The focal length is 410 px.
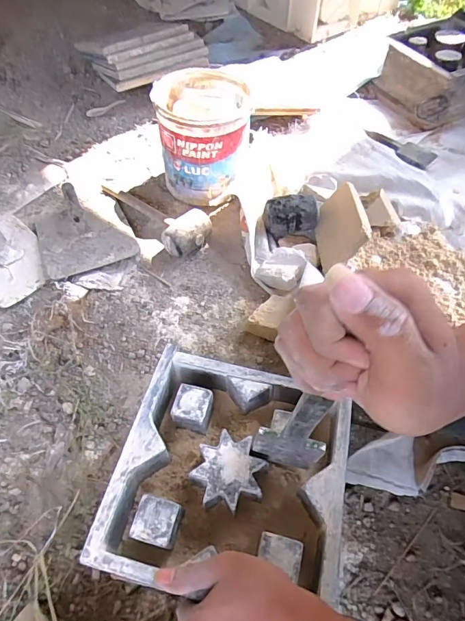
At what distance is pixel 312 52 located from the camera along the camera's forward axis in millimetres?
1200

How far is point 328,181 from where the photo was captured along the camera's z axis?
2.724 feet

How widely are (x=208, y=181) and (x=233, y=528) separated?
1.940ft

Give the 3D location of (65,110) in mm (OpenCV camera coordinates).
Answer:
(-422, -507, 1021)

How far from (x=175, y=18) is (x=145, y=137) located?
64.1 cm

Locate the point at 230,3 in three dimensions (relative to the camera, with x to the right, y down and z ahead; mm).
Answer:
(-8, -969, 1263)

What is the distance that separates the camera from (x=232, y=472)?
16.26 inches

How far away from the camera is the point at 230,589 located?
0.326 metres

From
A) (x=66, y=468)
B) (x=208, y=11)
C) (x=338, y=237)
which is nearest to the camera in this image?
(x=66, y=468)

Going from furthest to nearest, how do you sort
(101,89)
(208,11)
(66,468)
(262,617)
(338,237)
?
(208,11) > (101,89) > (338,237) > (66,468) > (262,617)

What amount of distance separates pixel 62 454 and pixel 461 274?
718 mm

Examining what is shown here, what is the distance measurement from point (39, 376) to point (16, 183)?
498 mm

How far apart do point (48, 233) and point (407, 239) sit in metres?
0.688

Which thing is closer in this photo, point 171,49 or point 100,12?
point 171,49

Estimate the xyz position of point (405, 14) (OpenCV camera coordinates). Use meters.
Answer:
(0.579, -0.990, 1.341)

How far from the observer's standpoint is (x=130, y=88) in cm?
98.6

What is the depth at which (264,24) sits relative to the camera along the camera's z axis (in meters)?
1.236

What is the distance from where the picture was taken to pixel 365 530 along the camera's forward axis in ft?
1.670

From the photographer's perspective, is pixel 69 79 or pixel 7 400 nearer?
pixel 7 400

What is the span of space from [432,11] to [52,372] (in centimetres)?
167.2

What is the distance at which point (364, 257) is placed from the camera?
752 millimetres

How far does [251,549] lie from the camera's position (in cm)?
41.7

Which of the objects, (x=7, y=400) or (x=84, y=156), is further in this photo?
(x=84, y=156)
